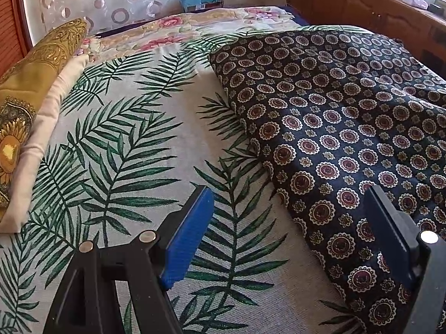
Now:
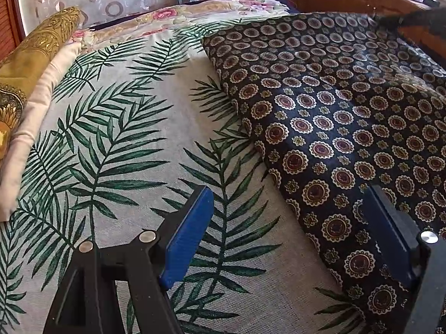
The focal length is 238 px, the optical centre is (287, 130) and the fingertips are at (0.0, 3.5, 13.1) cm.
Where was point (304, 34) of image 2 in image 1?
[308, 49]
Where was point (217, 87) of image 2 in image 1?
[226, 105]
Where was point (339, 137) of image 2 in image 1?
[345, 157]
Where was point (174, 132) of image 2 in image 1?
[184, 151]
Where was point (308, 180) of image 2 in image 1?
[314, 200]
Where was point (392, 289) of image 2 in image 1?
[392, 303]
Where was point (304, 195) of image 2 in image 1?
[310, 215]
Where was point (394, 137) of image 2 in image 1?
[398, 156]
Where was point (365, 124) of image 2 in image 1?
[370, 143]
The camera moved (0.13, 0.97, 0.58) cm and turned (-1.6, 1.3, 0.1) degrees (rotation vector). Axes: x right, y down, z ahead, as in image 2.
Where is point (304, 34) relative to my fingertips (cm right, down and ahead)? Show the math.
Same point in image 1: (308, 49)
Lens distortion: small
Corrected for the turn = (308, 49) rotated by (1.6, -1.3, -0.1) degrees = (303, 42)
Parallax in y = 42 − 34 = 8 px, too small to triangulate
Depth by eye ≈ 25.0 cm
Right of the camera ≈ 1.8 cm
Down from the camera ≈ -10.8 cm
Offset = (right, down, depth) − fingertips = (1.8, -10.8, 25.0) − (0.0, 3.5, 13.1) = (1.8, -14.3, 11.9) cm
Between the fingers? no
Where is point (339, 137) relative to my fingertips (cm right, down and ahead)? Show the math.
Same point in image 1: (345, 157)
Lens distortion: small
Corrected for the turn = (345, 157) rotated by (1.6, -1.3, -0.1) degrees = (339, 150)
Parallax in y = 150 − 137 = 13 px
Pixels from centre = 150 − 130 = 20 px
Depth = (focal length × move down − pixels from centre × move ahead) ÷ parallax = (238 × 0.97 − 20 × 0.58) ÷ 13 = (230.86 − 11.6) ÷ 13 = 219.26 ÷ 13 = 16.9 cm
Right of the camera = (x − centre x) × depth ÷ focal length = (339 − 287) × 16.9 ÷ 238 = 3.7 cm
Down from the camera = (y − centre y) × depth ÷ focal length = (137 − 130) × 16.9 ÷ 238 = 0.5 cm
Offset = (right, down, depth) − fingertips = (3.7, 0.5, 16.9) − (0.0, 3.5, 13.1) = (3.7, -3.0, 3.8) cm
Between the fingers? no
